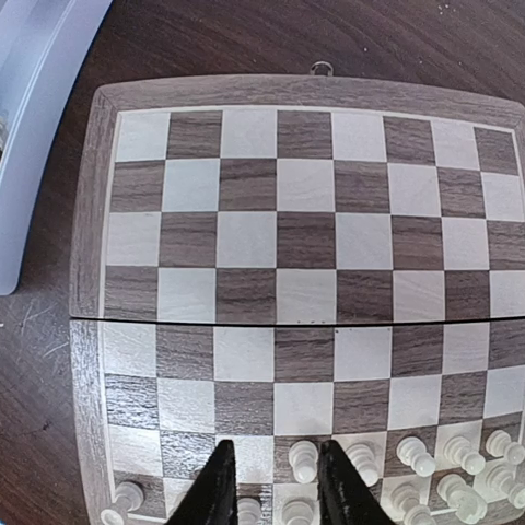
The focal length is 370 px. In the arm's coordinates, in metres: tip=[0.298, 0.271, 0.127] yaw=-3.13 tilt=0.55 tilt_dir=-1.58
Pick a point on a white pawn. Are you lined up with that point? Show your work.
White pawn: at (411, 451)
Spot straight below the gripper: (276, 391)
Error right in the image: about 0.071 m
Error up in the image: about -0.037 m
Image right, in the arm's axes = (cos(yaw), sin(yaw)) = (cos(-3.13), sin(-3.13)) = (-1.000, -0.012)
Image up, in the arm's axes = (-sin(yaw), cos(yaw)) = (0.012, -1.000)
Move = error right * image right + error up * image up = 0.071 * (-1.000, -0.012) + (-0.037) * (0.012, -1.000) = (-0.071, 0.036) m
Target = tip + move = (0.298, 0.271) + (-0.071, 0.036) = (0.227, 0.307) m
Distance to move = sqrt((-0.071)^2 + 0.036^2) = 0.080 m
Lined up (within 0.02 m)? 0.080 >= 0.02, so no
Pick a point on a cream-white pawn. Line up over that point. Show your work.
Cream-white pawn: at (501, 445)
Spot straight below the gripper: (276, 391)
Error right in the image: about 0.130 m
Error up in the image: about -0.046 m
Image right, in the arm's axes = (cos(yaw), sin(yaw)) = (cos(-3.13), sin(-3.13)) = (-1.000, -0.012)
Image up, in the arm's axes = (-sin(yaw), cos(yaw)) = (0.012, -1.000)
Move = error right * image right + error up * image up = 0.130 * (-1.000, -0.012) + (-0.046) * (0.012, -1.000) = (-0.131, 0.044) m
Target = tip + move = (0.298, 0.271) + (-0.131, 0.044) = (0.167, 0.315) m
Distance to move = sqrt((-0.131)^2 + 0.044^2) = 0.138 m
Lined up before the move (within 0.02 m)? 0.138 >= 0.02, so no
